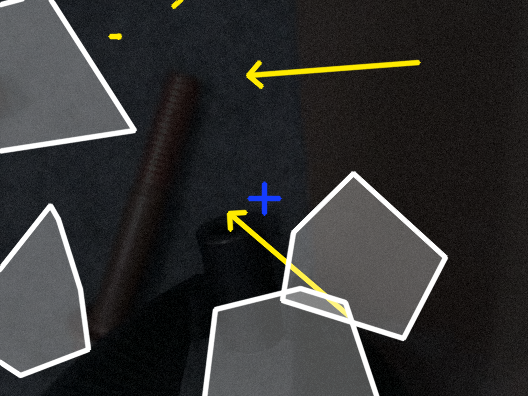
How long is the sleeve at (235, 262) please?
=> 3.6 cm
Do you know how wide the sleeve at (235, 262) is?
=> 1.7 cm
